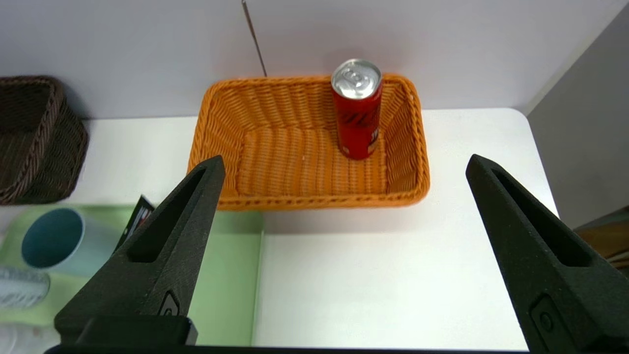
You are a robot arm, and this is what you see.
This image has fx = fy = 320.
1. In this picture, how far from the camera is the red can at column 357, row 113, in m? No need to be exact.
0.36
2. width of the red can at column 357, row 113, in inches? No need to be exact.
2
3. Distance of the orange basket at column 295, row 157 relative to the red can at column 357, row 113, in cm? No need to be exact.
15
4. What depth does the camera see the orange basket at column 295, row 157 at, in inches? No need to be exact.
19
